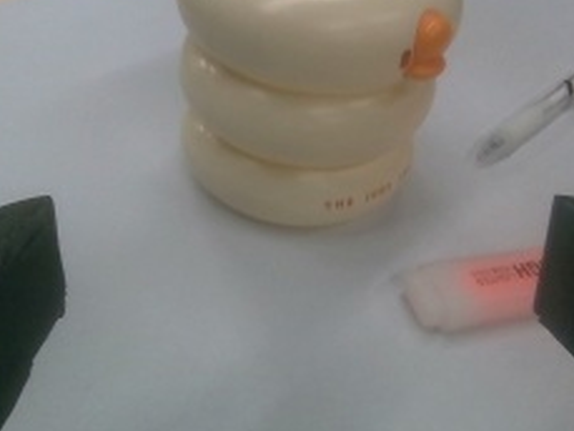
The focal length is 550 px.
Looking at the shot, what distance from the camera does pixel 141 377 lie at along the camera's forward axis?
0.177 meters

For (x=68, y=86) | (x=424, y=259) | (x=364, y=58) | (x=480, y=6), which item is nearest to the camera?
(x=364, y=58)

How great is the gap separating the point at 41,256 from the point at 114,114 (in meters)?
0.202

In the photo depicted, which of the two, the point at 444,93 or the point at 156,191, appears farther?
the point at 444,93

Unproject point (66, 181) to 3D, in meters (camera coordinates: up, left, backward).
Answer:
(0.015, 0.097, -0.232)

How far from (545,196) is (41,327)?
0.240m

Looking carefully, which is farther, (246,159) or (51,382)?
(246,159)

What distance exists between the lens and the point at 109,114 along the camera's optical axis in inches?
10.52

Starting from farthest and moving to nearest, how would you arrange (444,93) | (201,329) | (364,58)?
(444,93), (201,329), (364,58)

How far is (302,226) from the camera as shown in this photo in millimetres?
231

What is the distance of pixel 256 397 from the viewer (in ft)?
0.583

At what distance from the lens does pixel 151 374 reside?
178mm

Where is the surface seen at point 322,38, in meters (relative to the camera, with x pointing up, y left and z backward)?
(0.054, -0.010, -0.165)

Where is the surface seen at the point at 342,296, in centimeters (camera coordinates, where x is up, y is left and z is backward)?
(-3.0, -2.0, -20.9)

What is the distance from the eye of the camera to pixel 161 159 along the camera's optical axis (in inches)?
9.79

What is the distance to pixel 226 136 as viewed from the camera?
202mm

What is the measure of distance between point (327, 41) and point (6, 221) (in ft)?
0.380

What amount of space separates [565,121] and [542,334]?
0.149 metres

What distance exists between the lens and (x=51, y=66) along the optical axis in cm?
29.0

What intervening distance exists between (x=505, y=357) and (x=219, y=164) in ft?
0.409

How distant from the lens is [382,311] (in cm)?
20.6

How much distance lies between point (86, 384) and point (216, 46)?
0.119 meters

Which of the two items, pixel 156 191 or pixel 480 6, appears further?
pixel 480 6
